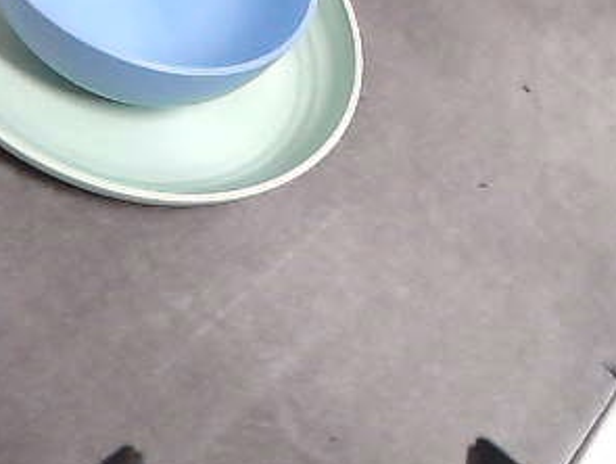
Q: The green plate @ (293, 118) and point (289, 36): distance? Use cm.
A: 5 cm
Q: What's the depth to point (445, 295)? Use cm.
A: 42 cm
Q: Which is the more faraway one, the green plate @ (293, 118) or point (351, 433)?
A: the green plate @ (293, 118)
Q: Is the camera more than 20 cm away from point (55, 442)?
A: yes
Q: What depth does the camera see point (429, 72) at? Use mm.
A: 490 mm
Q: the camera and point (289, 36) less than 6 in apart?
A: no
